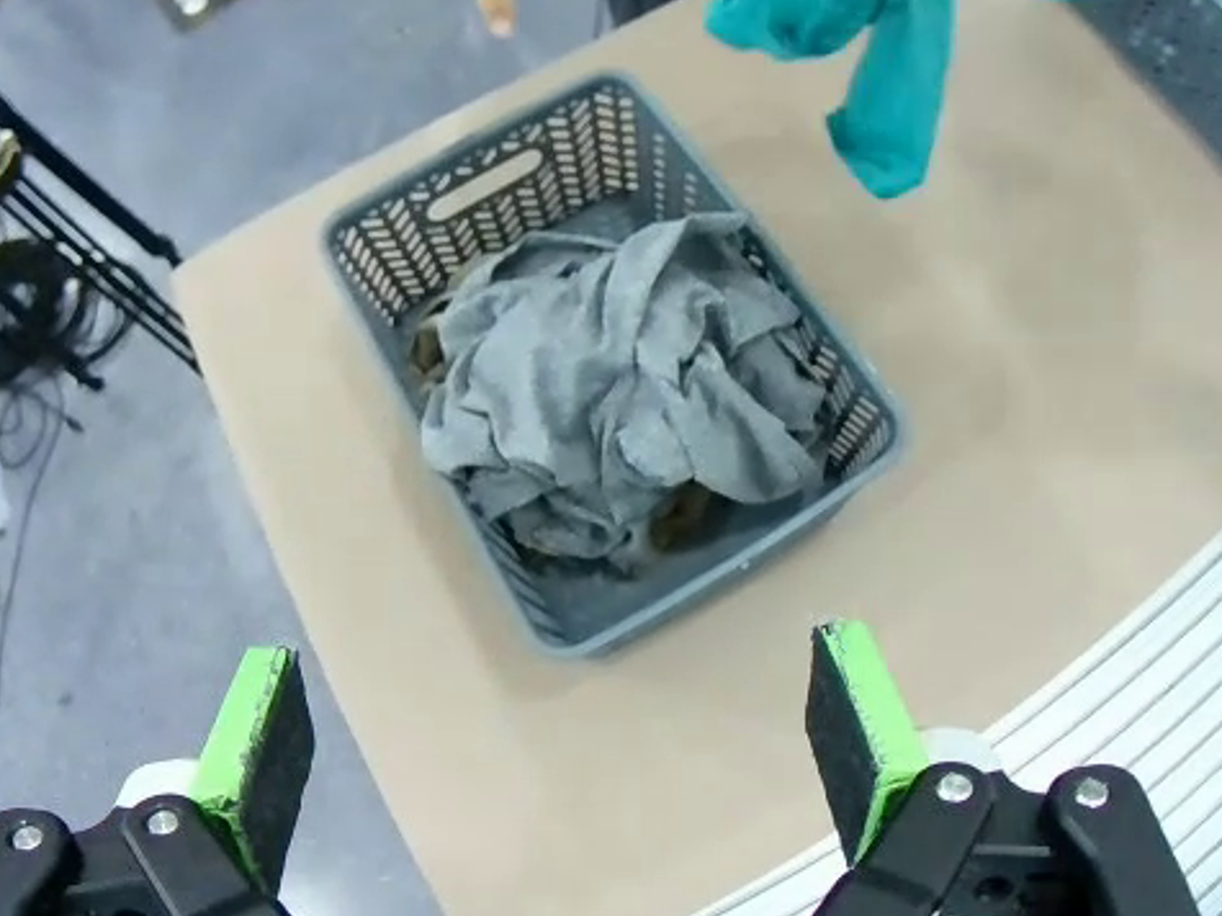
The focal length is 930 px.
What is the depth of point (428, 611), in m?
0.577
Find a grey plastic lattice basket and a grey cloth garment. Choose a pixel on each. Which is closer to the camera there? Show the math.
Grey plastic lattice basket: at (595, 160), depth ~ 63.1 cm
Grey cloth garment: at (629, 369), depth ~ 45.2 cm
Comparison: 45.2 < 63.1
Answer: grey cloth garment
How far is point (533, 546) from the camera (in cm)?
53.1
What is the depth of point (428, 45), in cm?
190.8
